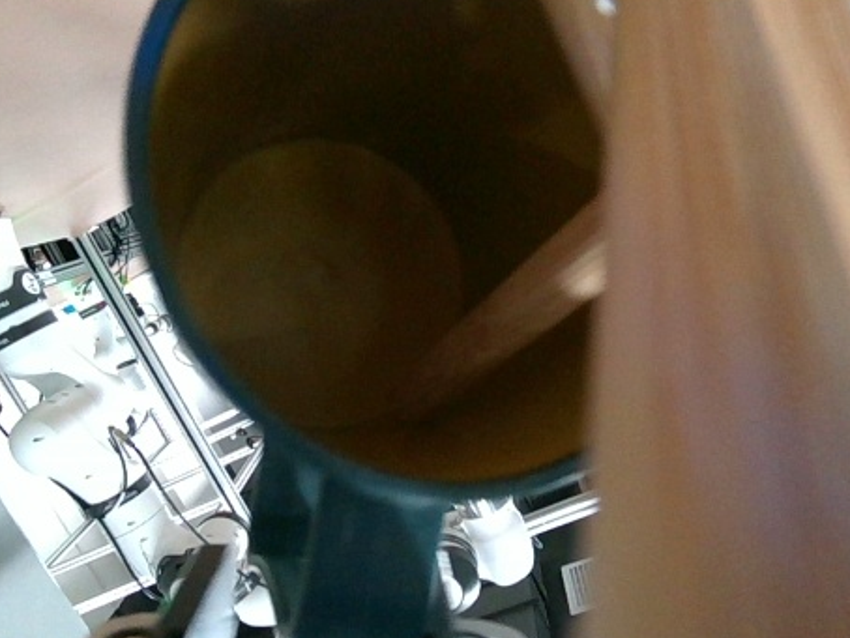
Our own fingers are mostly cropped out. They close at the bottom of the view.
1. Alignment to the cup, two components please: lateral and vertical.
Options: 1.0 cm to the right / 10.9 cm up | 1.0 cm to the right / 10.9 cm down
1.0 cm to the right / 10.9 cm up
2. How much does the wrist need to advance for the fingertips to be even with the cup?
0.8 cm
